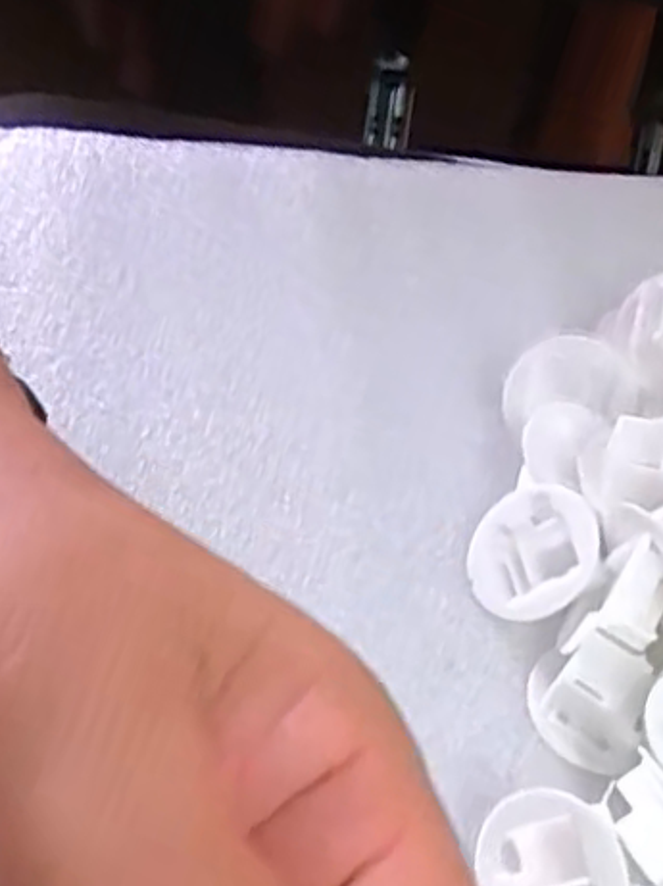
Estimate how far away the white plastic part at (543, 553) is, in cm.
26.2
